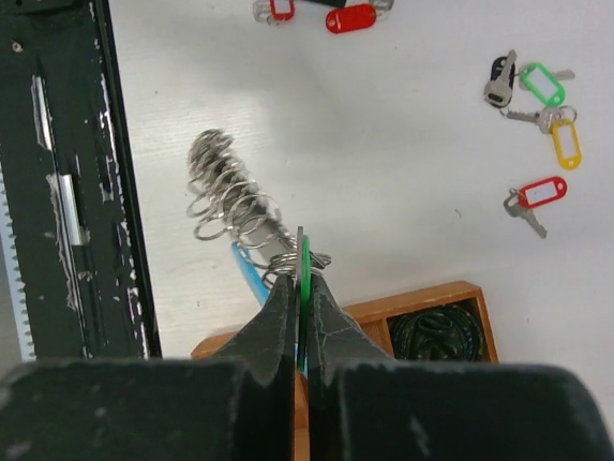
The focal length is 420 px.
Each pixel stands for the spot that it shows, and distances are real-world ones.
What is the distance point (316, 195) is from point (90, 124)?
230 mm

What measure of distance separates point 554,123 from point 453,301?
0.199m

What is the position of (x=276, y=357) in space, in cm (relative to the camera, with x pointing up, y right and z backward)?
(-2.4, -0.6, -7.8)

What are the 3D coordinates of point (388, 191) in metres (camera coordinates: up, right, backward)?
(0.037, 0.078, -0.403)

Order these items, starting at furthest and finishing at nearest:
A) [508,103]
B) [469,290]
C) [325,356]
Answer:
1. [508,103]
2. [469,290]
3. [325,356]

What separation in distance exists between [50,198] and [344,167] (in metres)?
0.287

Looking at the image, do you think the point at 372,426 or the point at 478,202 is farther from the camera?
the point at 478,202

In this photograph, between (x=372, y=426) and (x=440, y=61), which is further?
(x=440, y=61)

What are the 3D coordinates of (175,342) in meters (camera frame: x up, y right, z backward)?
(-0.111, -0.130, -0.411)

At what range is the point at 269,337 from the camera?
90 millimetres

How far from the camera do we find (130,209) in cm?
40.8

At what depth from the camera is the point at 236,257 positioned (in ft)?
1.339

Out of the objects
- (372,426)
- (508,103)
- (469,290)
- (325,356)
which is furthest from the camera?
(508,103)

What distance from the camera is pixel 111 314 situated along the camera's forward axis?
410 millimetres

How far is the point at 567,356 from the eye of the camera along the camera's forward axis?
0.403 meters

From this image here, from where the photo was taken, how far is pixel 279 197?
40.5cm

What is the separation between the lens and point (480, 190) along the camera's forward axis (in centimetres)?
40.1

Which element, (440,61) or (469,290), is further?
(440,61)

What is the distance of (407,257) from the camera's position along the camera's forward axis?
15.91 inches

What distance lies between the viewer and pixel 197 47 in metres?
0.403

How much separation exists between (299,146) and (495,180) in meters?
0.191

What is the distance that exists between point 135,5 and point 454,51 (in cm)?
31.0

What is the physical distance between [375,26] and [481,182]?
181mm
